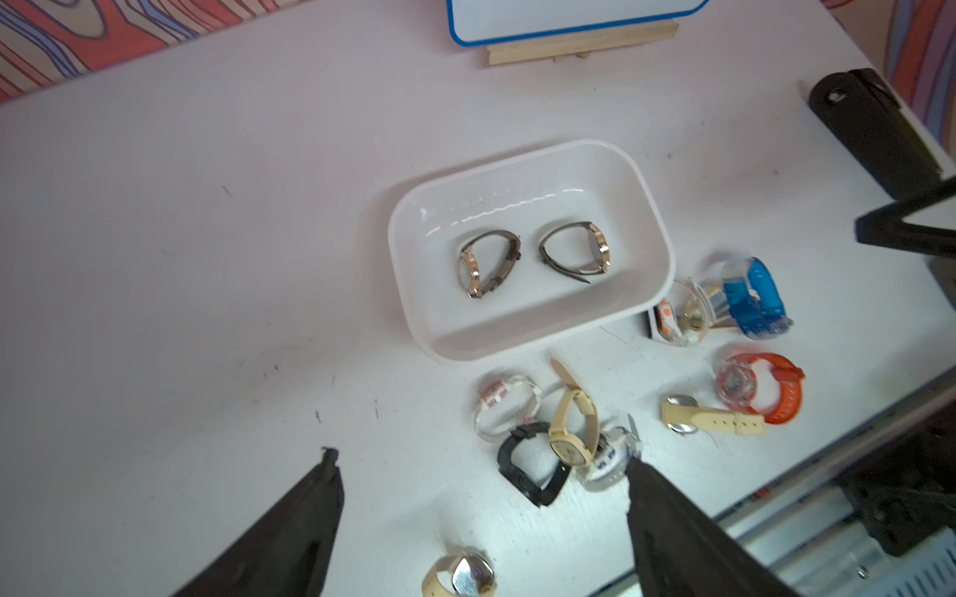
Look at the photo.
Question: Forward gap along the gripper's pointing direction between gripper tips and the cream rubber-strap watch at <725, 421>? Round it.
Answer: About 6 in.

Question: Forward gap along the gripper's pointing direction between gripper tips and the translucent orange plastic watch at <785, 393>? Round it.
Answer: About 7 in.

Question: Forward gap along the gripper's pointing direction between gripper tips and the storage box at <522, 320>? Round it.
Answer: About 9 in.

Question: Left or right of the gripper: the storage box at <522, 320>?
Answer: Right.

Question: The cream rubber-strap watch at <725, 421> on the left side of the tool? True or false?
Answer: False.

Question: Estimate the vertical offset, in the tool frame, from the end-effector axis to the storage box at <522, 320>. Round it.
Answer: Down: 4 in.

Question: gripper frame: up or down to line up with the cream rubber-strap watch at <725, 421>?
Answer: Down.

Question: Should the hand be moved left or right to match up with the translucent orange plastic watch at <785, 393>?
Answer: Right.

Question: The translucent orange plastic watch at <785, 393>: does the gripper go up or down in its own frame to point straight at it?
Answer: Down.

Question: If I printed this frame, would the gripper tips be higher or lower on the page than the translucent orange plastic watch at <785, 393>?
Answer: Lower.

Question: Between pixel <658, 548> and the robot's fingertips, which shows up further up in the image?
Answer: The robot's fingertips.

